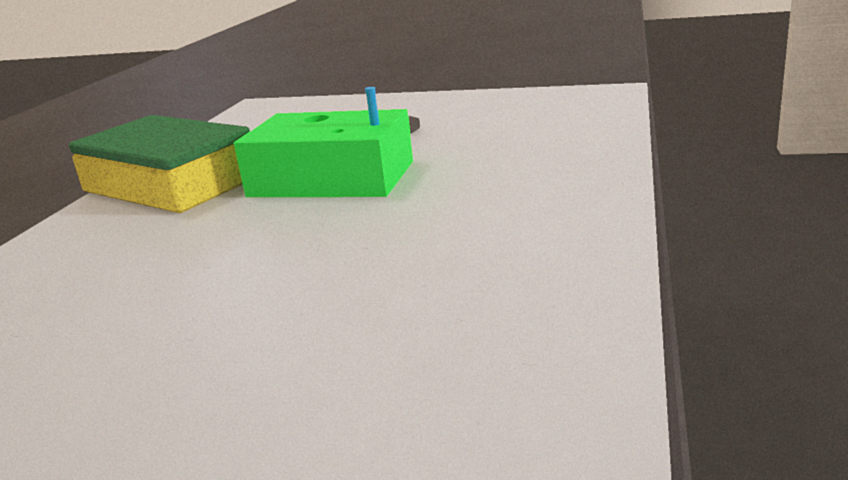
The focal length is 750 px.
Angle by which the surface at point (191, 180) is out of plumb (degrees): 0
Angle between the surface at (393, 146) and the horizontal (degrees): 90
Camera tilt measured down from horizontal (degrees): 25
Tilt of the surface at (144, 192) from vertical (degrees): 0
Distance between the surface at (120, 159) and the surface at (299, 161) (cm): 9
